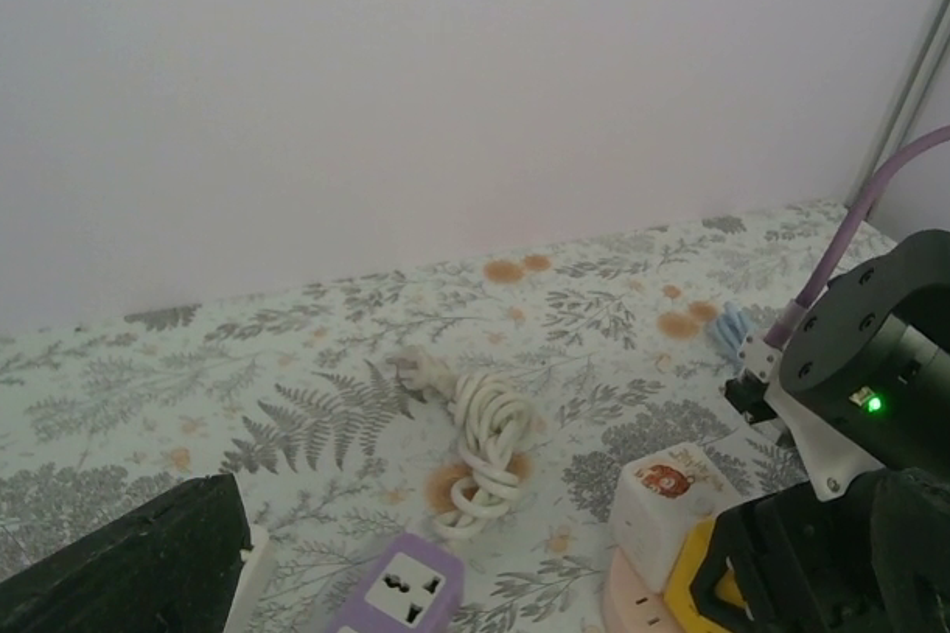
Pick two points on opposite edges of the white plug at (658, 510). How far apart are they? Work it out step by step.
Real size ≈ 7.4 cm
Edge pixels: (624, 549), (706, 456)
Size in pixels = √((706 − 624)² + (549 − 456)²) = 124 px
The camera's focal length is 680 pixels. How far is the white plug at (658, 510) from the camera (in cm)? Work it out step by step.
Depth = focal length × real size / size in pixels = 680 × 7.4 / 124 = 40.6 cm
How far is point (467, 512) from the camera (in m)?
0.43
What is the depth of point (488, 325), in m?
0.61
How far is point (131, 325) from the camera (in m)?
0.56
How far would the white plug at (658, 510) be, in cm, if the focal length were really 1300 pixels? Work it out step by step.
Depth = focal length × real size / size in pixels = 1300 × 7.4 / 124 = 77.6 cm
